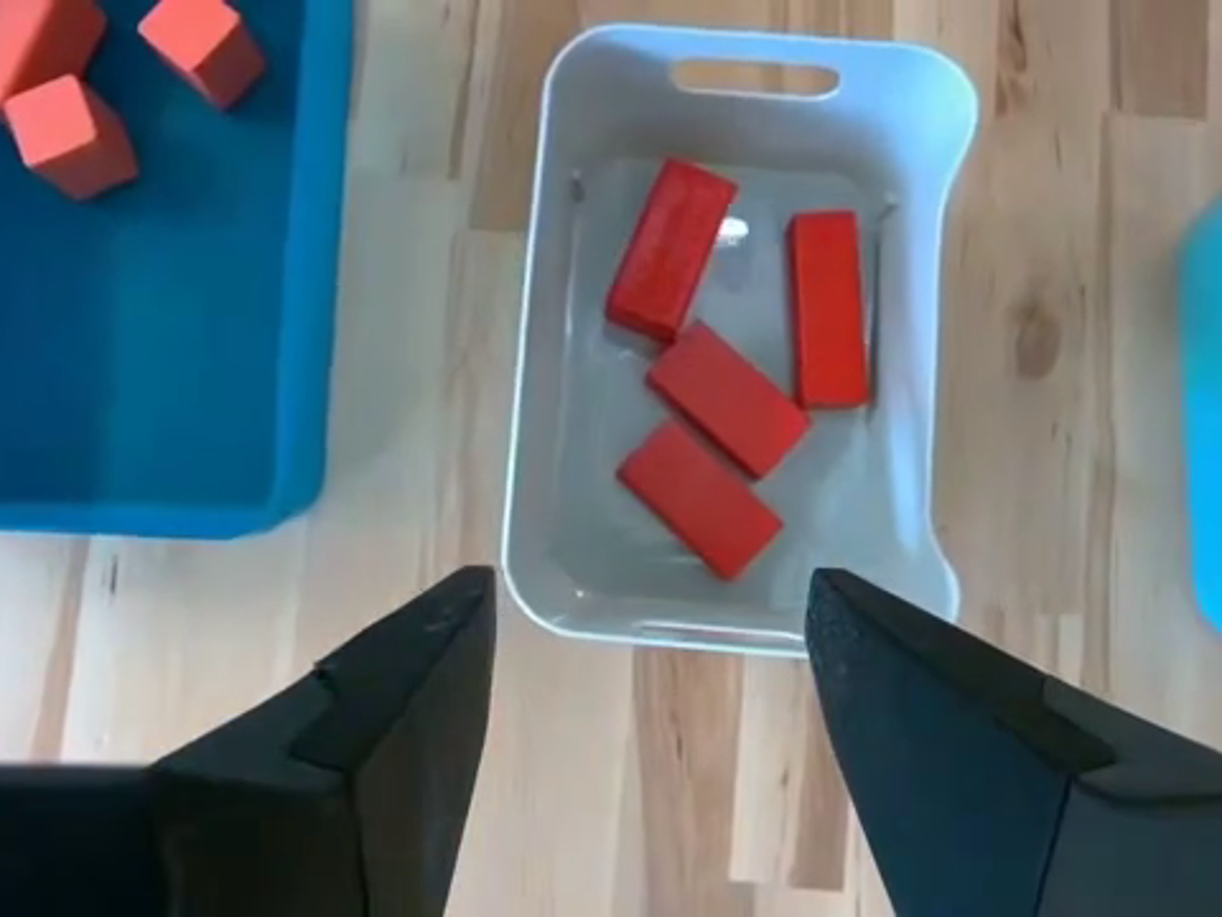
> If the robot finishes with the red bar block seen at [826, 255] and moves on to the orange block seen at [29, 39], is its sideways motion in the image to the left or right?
left
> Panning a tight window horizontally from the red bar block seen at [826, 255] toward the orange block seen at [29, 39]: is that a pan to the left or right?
left
